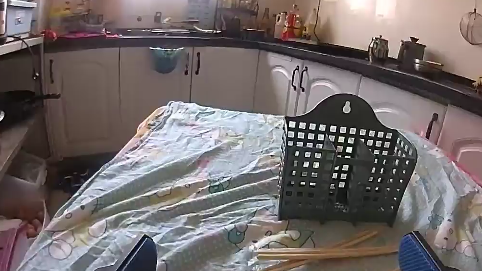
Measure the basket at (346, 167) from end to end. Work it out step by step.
Physical size: about 17.5 cm
Opposite edges: (344, 220), (353, 95)
Size in pixels = sqrt((353 - 344)^2 + (220 - 95)^2) = 125 px
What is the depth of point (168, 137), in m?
0.596
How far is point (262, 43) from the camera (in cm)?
164.6
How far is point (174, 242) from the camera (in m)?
0.318
